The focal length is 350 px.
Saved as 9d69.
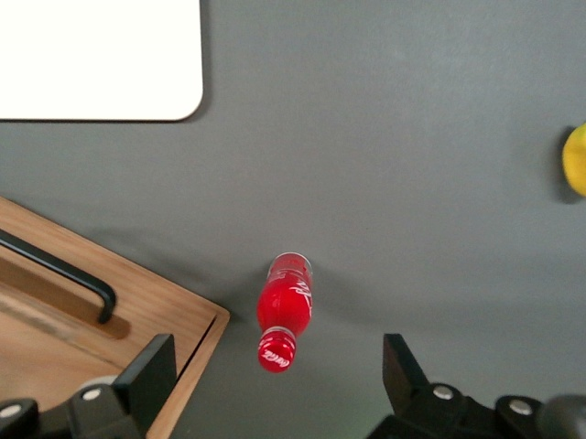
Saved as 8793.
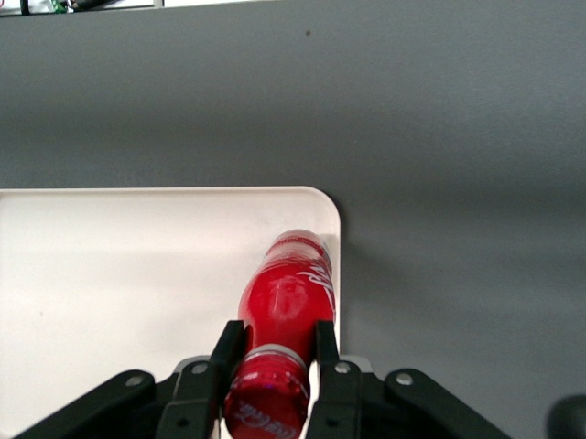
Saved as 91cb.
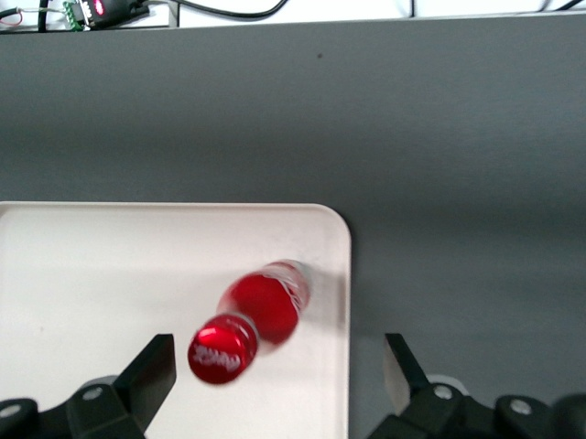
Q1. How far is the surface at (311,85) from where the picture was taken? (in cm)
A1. 34.1

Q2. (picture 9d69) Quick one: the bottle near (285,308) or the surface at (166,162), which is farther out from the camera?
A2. surface at (166,162)

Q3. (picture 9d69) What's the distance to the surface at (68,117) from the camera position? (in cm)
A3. 40.3

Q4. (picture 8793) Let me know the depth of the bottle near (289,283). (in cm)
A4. 17.3

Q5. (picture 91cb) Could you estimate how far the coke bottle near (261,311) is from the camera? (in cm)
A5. 20.2

